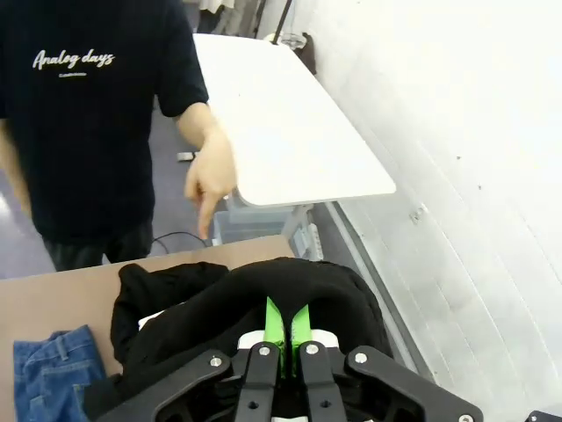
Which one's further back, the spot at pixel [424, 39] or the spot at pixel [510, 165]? The spot at pixel [424, 39]
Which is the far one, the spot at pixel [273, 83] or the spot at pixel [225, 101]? The spot at pixel [273, 83]
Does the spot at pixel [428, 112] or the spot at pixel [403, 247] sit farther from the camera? The spot at pixel [403, 247]
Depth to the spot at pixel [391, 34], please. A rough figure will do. ~5 feet
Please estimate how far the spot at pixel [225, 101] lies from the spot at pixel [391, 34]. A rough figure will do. ~4 feet
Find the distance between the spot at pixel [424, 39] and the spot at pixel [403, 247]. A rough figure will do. ~4 feet
